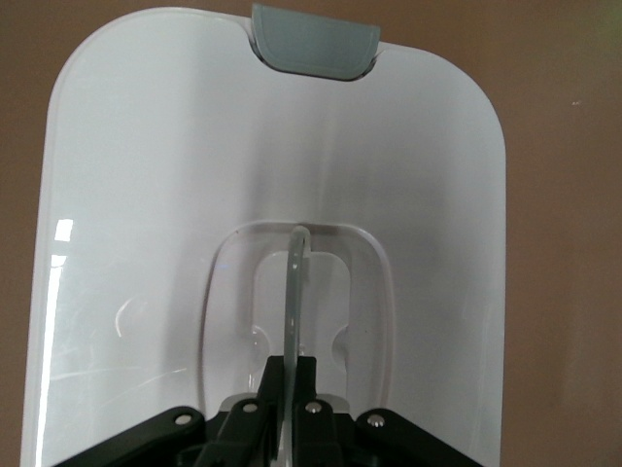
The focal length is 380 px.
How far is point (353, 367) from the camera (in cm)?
19.9
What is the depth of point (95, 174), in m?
0.168
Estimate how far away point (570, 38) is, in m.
0.396
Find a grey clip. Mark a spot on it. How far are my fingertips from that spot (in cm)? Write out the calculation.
Where the fingertips would meet: pixel (290, 380), depth: about 16.4 cm
Grey clip: pixel (296, 43), depth: about 18.6 cm
Forward = object depth - fingertip depth = 18.6 - 16.4 = 2.2 cm
Right of the fingertips: about 0.2 cm
Down from the fingertips: about -15.9 cm
Distance = sqrt(forward^2 + right^2 + down^2) = sqrt(2.2^2 + 0.2^2 + (-15.9)^2) = 16.1 cm
